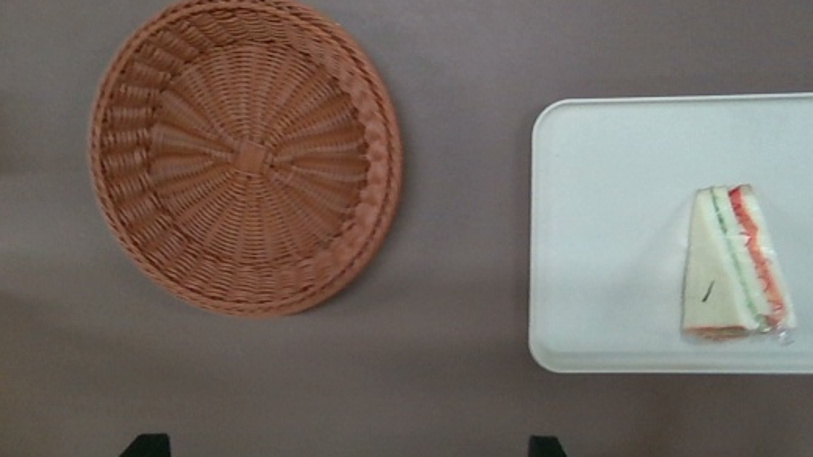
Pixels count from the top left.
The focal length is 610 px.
the reddish woven basket at (x=247, y=151) to the sandwich at (x=738, y=266) straight line - 17.8 in
the sandwich grasp width - 3.1 in
